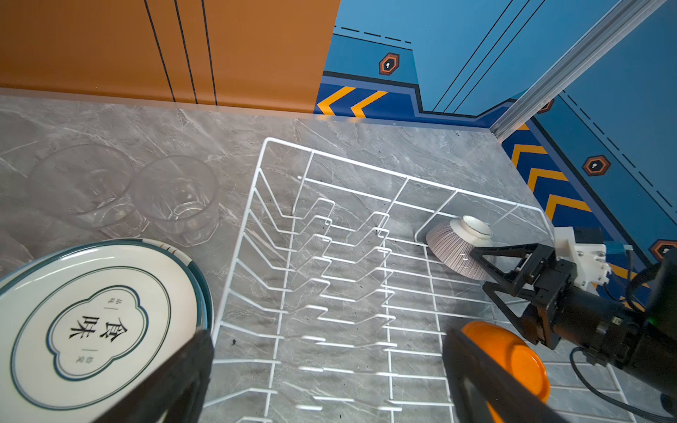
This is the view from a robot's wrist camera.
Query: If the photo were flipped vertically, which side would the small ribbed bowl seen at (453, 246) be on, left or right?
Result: Right
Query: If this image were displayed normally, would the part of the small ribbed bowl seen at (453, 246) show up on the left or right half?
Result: Right
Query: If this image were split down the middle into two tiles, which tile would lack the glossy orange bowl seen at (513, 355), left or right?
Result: Left
